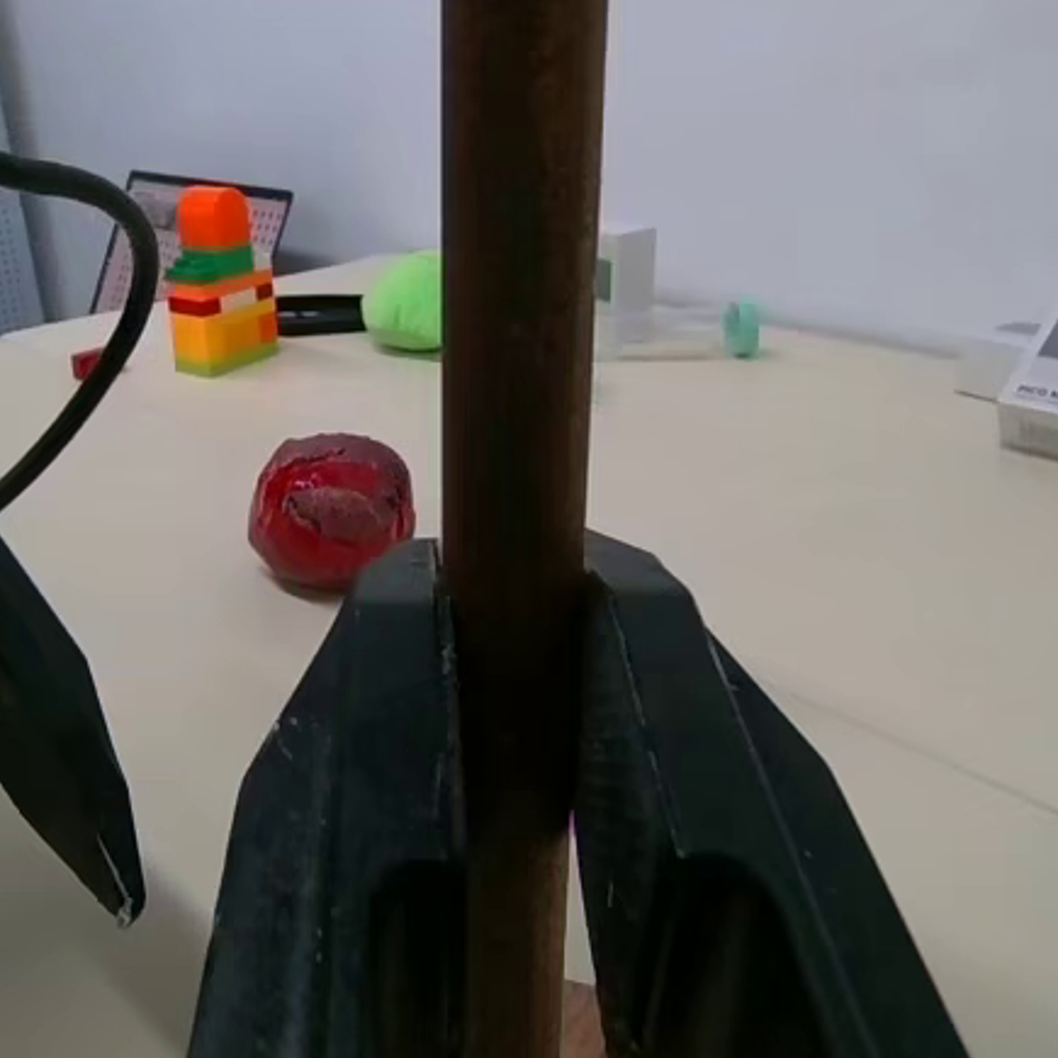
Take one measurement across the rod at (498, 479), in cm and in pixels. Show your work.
Real size ≈ 1.2 cm
Edges: (443, 479), (587, 479)
Apparent size = 587 - 443 = 144 px
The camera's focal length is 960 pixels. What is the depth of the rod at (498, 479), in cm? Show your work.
Distance = focal length * real size / apparent size = 960 * 1.2 / 144 = 8.0 cm
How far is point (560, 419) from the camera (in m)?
0.076
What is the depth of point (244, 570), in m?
0.374
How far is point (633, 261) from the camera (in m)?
0.661
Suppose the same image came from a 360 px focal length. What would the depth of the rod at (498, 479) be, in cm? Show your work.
Distance = focal length * real size / apparent size = 360 * 1.2 / 144 = 3.0 cm
